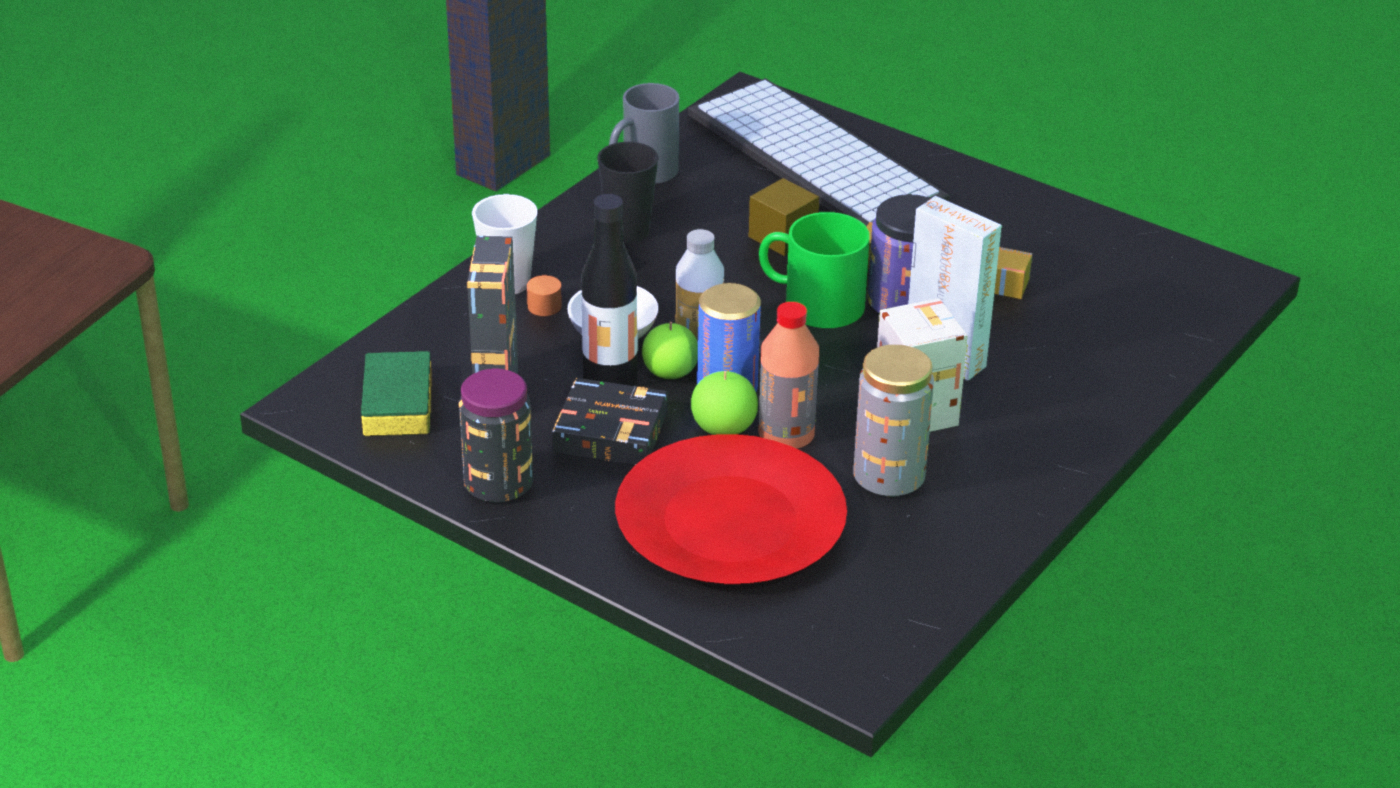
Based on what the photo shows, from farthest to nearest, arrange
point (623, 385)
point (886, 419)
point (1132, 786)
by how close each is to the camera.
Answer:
point (1132, 786), point (623, 385), point (886, 419)

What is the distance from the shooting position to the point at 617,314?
2.504 metres

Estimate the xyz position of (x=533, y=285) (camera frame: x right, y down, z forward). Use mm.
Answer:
(-191, -124, 2681)

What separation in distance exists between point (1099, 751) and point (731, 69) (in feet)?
6.398

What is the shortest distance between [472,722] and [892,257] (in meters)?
1.026

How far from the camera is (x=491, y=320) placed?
2.452 metres

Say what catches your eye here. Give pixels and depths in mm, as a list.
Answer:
- box (609, 421): 2481 mm
- bottle (609, 300): 2491 mm

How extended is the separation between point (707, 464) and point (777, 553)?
0.153 m

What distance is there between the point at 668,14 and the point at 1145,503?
1.757m

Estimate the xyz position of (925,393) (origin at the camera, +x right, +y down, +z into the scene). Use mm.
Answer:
(227, -1, 2362)

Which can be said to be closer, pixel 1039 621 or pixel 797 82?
pixel 1039 621

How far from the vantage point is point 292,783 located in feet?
10.387

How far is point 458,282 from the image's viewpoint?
2.735 meters

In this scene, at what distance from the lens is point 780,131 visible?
298.8cm

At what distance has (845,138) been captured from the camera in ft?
9.751

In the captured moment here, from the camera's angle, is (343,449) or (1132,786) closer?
(343,449)

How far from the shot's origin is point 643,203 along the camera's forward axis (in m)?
2.774

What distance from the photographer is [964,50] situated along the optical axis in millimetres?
4808
